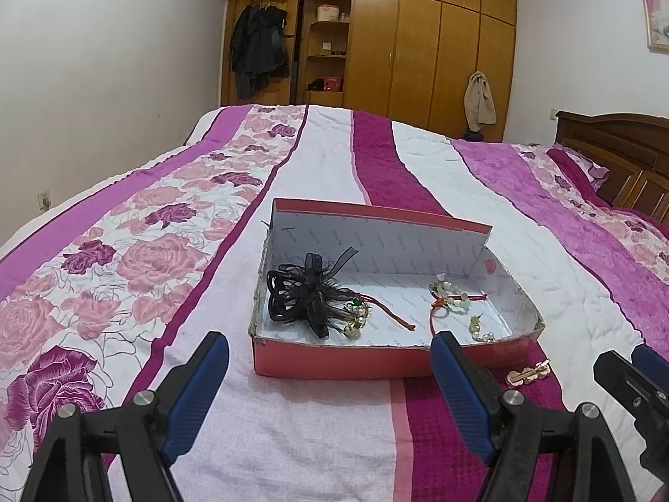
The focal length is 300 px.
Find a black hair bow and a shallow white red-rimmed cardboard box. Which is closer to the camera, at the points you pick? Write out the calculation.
Black hair bow: pixel (302, 293), depth ≈ 25.5 cm
Shallow white red-rimmed cardboard box: pixel (402, 247), depth ≈ 34.3 cm
Compare the depths: 25.5 < 34.3
Closer to the camera: black hair bow
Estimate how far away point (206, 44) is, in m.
2.162
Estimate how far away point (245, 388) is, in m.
0.203
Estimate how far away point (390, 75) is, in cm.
215.6
